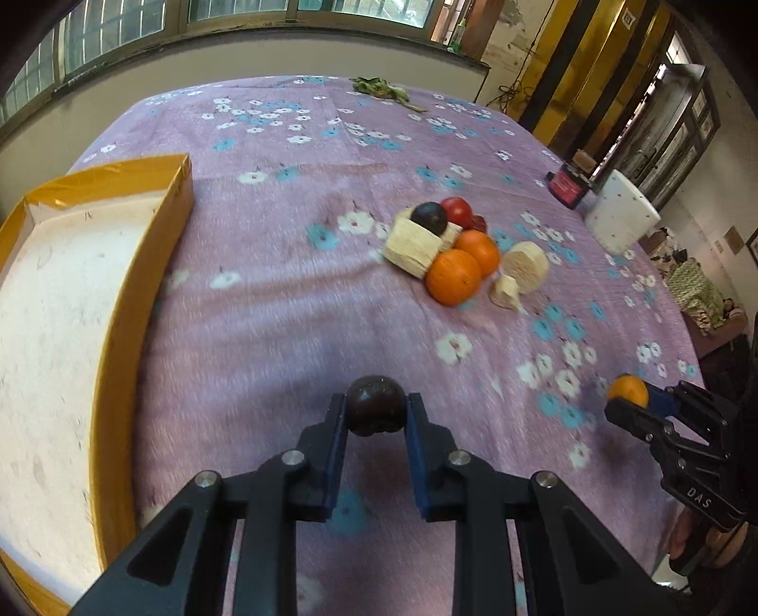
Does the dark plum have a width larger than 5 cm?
no
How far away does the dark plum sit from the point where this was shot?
Looks like 10.9 cm.
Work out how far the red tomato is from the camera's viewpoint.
I'd say 20.4 cm.
